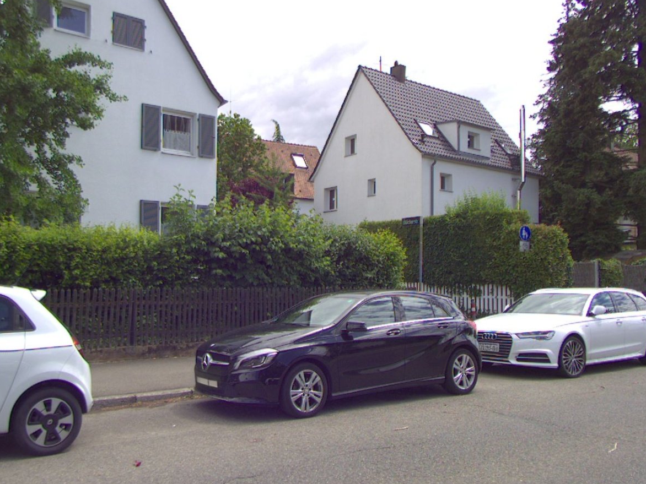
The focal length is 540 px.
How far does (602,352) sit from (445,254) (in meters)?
7.76

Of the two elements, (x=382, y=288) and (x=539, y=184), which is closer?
(x=382, y=288)

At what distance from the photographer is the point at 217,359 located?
6.27 m

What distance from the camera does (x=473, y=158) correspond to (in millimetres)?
28214

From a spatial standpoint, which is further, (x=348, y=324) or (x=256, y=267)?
(x=256, y=267)

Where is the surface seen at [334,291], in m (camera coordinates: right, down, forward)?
(0.21, 1.04, 12.03)

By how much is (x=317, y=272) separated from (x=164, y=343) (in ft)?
13.3

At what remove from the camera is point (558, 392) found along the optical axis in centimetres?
780

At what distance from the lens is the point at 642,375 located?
9.35 m

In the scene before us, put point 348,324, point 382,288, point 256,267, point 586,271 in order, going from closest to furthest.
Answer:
1. point 348,324
2. point 256,267
3. point 382,288
4. point 586,271

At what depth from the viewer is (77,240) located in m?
8.96

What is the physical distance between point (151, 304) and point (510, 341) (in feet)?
21.0

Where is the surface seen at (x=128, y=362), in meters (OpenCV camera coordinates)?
(-3.24, 1.93, 8.67)

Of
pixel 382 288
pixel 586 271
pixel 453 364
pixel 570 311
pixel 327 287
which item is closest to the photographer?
pixel 453 364

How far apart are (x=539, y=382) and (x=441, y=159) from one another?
19674 mm

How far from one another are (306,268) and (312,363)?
566cm

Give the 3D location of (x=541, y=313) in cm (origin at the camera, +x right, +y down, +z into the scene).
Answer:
(373, 121, 998)

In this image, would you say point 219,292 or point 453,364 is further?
point 219,292

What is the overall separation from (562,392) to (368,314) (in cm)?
272

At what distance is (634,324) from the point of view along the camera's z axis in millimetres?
11080

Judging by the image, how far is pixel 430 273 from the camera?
18.5m

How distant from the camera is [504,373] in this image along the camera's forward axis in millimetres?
9315

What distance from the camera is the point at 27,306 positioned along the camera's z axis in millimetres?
4715
